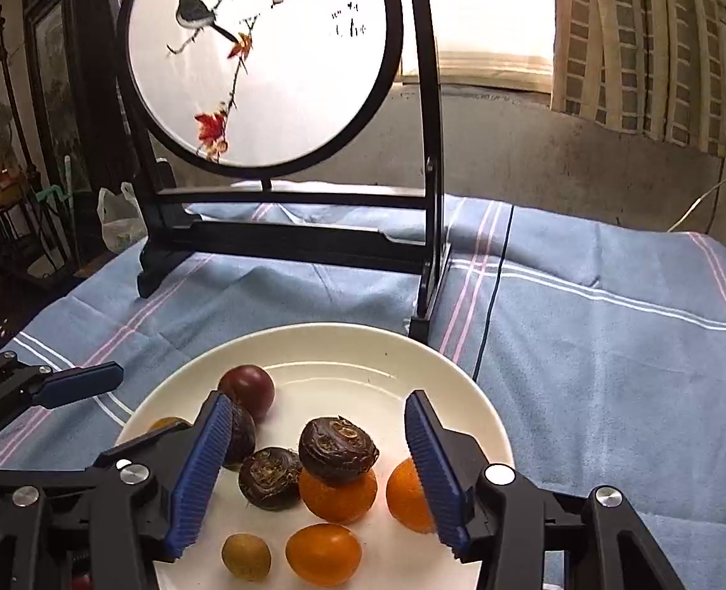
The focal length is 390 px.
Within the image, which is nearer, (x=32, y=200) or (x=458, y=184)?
(x=458, y=184)

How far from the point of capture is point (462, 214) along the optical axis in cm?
50.1

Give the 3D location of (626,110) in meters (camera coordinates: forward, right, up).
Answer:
(0.574, 0.529, 0.358)

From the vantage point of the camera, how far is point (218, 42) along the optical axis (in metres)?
0.29

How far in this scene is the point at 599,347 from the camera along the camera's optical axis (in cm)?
30.8

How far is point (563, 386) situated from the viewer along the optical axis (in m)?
0.28

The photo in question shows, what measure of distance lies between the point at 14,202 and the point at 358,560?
9.945ft

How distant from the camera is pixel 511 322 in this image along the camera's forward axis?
35.0 centimetres

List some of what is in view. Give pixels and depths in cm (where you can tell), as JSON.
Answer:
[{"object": "white plate", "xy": [355, 349], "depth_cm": 30.4}, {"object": "cable", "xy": [499, 274]}, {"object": "black-framed round bird screen", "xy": [266, 39], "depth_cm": 28.9}, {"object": "orange", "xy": [339, 492], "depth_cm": 19.0}, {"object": "dark brown wrinkled fruit", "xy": [337, 440], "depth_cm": 18.8}]

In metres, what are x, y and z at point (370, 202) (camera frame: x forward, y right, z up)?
(0.352, 0.008, 0.084)

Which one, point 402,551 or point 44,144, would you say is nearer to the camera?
point 402,551

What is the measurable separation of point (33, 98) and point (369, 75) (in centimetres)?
192.0

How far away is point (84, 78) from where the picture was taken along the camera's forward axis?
100.9 centimetres

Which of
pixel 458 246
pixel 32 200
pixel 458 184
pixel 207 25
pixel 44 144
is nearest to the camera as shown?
pixel 207 25

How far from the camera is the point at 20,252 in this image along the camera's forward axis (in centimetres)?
211.5

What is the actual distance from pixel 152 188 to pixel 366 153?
0.75 meters

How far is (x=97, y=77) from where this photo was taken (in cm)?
105.2

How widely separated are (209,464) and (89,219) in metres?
1.70
